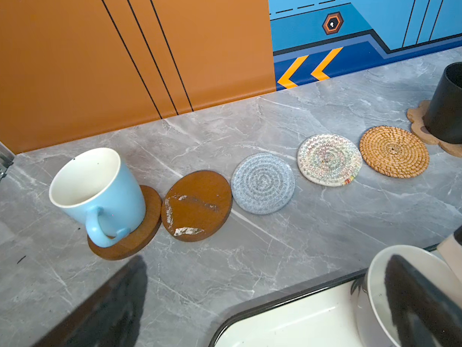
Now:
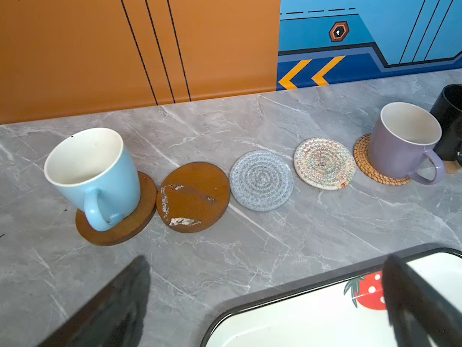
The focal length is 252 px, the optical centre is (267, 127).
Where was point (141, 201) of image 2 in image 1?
[147, 214]
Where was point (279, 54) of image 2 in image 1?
[274, 54]
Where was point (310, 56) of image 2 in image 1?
[307, 52]
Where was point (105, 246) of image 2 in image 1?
[115, 261]
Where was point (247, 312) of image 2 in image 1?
[251, 317]
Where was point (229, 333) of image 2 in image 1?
[234, 340]
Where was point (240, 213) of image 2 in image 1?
[242, 218]
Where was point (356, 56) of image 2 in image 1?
[355, 46]
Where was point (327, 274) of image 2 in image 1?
[332, 274]
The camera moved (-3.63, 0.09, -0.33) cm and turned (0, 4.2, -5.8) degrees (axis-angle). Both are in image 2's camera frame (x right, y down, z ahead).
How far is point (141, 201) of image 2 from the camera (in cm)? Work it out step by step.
Same point in image 1: (147, 214)
Lens distortion: small, but non-square pixels can throw off triangulation
Depth ≈ 37.2 cm
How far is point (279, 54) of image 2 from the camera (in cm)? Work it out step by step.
Same point in image 1: (274, 54)
Lens distortion: small, but non-square pixels can throw off triangulation
Depth ≈ 55.1 cm
